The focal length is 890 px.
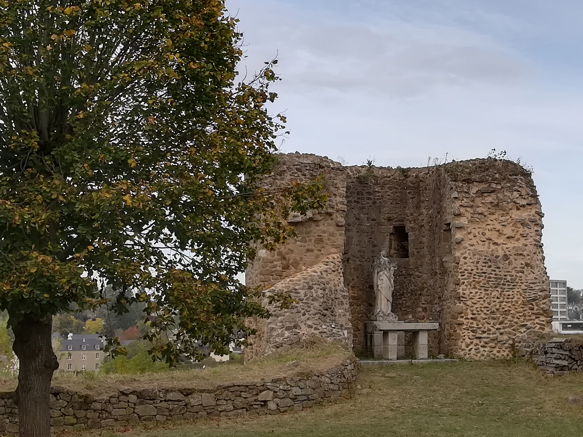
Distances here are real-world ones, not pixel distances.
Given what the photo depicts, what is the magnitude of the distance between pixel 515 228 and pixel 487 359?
4.55 m

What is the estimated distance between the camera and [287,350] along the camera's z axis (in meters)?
25.1

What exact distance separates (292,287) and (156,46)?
1402cm

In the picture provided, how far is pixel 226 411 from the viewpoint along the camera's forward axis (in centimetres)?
1970

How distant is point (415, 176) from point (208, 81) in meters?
19.9

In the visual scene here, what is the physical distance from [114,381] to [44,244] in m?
8.50

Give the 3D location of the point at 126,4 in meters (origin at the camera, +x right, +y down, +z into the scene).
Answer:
(-2.10, -2.77, 12.03)

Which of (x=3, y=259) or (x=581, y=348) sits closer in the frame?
(x=3, y=259)

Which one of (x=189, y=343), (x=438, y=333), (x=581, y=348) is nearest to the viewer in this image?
(x=189, y=343)

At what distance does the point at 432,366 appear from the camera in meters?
25.7

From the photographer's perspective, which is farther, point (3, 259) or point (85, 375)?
point (85, 375)

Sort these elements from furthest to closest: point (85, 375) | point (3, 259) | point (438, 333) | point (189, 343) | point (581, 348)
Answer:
point (438, 333)
point (581, 348)
point (85, 375)
point (189, 343)
point (3, 259)

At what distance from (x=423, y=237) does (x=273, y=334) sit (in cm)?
821

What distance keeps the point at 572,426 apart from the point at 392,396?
16.6 feet

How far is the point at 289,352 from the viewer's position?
24.3 metres

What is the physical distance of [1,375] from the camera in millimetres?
19729

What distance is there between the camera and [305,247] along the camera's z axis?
1119 inches

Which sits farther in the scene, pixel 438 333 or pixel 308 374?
pixel 438 333

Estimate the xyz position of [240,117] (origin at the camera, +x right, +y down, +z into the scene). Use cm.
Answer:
(-73, -151, 1357)

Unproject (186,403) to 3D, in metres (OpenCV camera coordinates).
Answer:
(-2.14, 3.89, 19.35)

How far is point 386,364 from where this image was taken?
85.4ft

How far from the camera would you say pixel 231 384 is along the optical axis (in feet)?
65.3

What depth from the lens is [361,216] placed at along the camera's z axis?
3219cm
